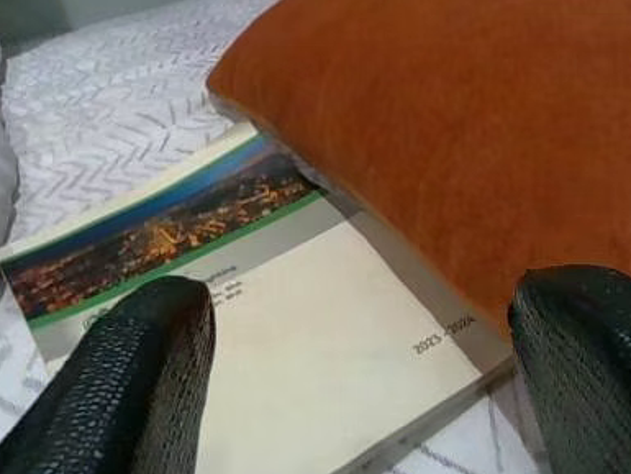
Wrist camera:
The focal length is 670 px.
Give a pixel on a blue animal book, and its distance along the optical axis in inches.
not in frame
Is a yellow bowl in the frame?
no
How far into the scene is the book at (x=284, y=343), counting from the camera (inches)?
12.7
